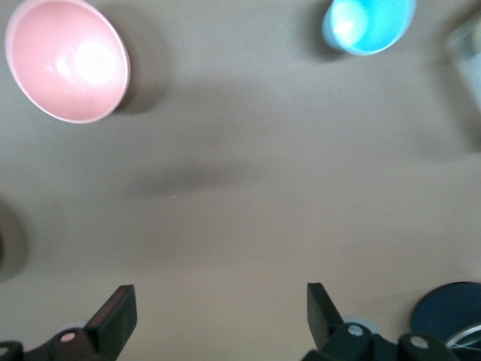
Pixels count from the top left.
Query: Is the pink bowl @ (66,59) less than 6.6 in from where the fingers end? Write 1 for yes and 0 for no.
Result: 0
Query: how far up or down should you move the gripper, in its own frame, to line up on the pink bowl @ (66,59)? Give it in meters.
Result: up: 0.191 m
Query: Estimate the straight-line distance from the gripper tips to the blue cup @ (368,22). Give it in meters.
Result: approx. 0.353 m
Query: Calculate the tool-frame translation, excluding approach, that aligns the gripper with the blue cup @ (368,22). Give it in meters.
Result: right: 0.166 m, then up: 0.229 m
